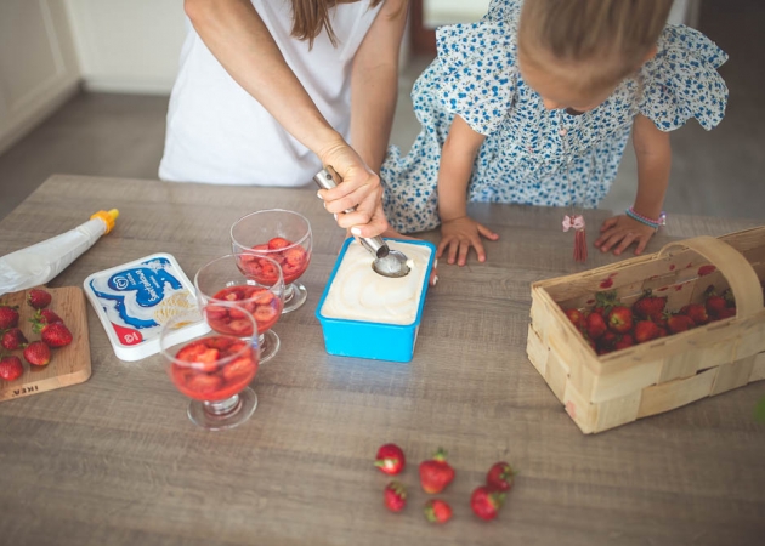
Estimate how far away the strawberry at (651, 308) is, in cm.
102.0
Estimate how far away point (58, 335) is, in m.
1.05
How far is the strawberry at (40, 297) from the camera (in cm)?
113.3
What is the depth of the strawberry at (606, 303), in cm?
101.5
